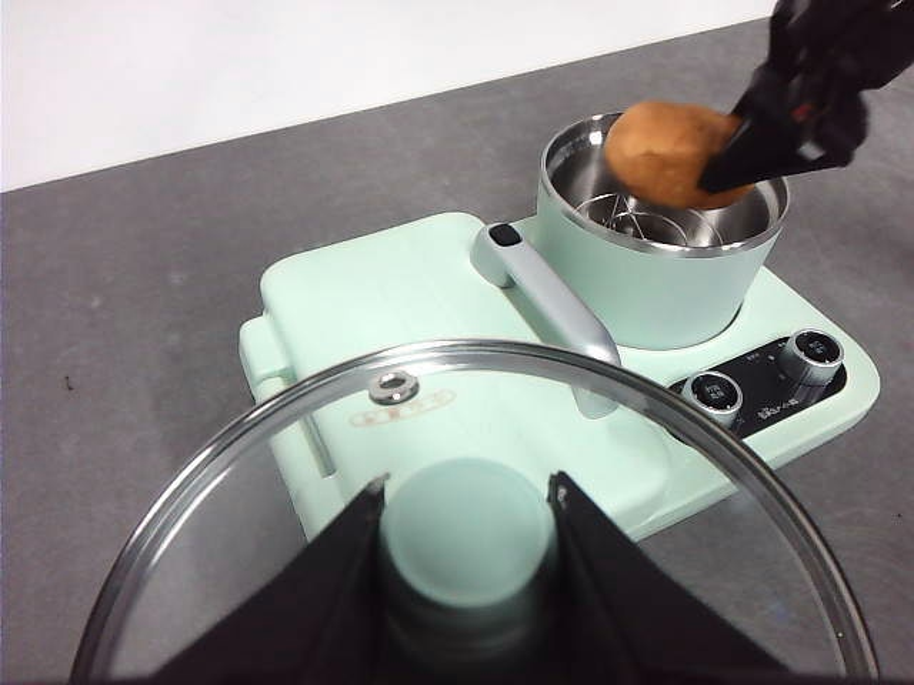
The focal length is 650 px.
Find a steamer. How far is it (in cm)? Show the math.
Location: (660, 271)
Opposite edges: (539, 195), (751, 284)
Size in pixels = sqrt((751 - 539)^2 + (284 - 195)^2) = 230 px
Actual size: about 14.4 cm
Distance from the camera = focal length * actual size / size in pixels = 650 * 14.4 / 230 = 40.7 cm
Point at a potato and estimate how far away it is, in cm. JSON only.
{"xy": [669, 153], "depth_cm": 38.9}
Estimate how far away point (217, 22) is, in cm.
61.1
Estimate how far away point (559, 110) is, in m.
0.749
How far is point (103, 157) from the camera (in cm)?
64.4
